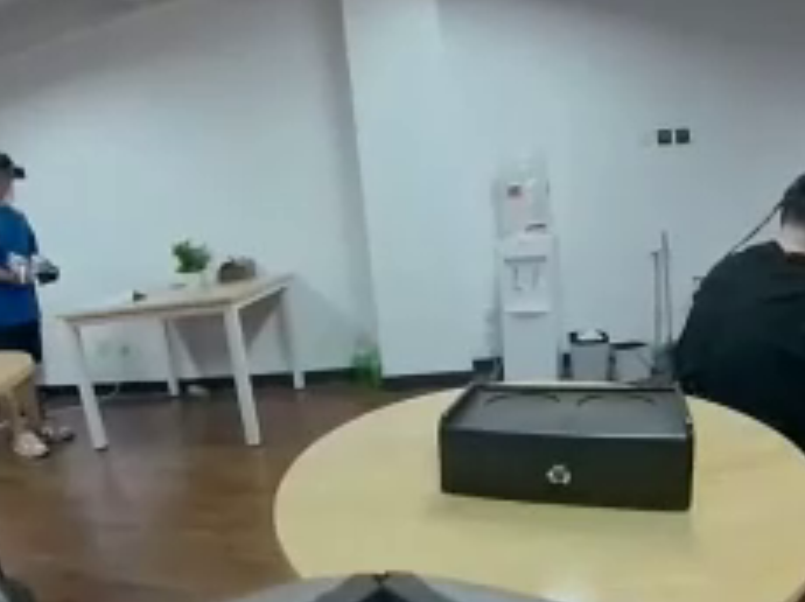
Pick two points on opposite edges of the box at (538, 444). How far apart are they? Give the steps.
True span: about 24.1 cm
Edge pixels: (438, 441), (693, 450)
Span in pixels = sqrt((693 - 438)^2 + (450 - 441)^2) = 255 px
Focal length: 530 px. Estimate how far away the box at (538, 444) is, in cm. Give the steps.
Distance from the camera = focal length * true span / span in pixels = 530 * 24.1 / 255 = 50.1 cm
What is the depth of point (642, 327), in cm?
299.0
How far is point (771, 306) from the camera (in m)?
1.018
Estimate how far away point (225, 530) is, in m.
1.795
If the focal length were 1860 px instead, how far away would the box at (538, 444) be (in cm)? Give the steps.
Distance from the camera = focal length * true span / span in pixels = 1860 * 24.1 / 255 = 175.8 cm
